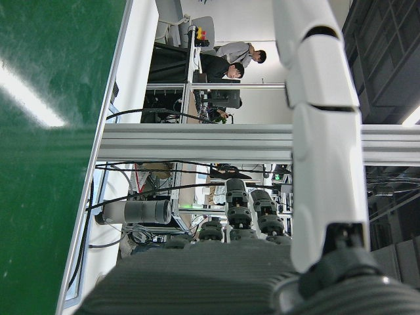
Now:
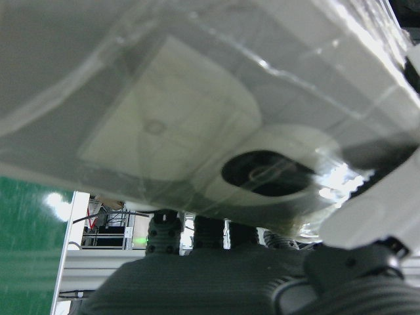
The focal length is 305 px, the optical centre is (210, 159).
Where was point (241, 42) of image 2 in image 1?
out of view
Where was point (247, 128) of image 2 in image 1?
out of view
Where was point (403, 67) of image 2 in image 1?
out of view
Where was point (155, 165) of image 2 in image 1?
out of view
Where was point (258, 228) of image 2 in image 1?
out of view
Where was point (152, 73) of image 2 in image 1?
out of view
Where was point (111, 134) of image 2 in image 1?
out of view
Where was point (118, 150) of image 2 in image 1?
out of view
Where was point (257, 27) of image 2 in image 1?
out of view
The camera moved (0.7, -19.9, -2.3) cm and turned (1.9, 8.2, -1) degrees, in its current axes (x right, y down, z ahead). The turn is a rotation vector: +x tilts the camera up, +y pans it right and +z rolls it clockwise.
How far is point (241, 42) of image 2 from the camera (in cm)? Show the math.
Same point in image 1: out of view, so can't triangulate
Depth: about 7.1 cm
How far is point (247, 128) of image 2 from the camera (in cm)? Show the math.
Same point in image 1: out of view, so can't triangulate
Depth: about 9.1 cm
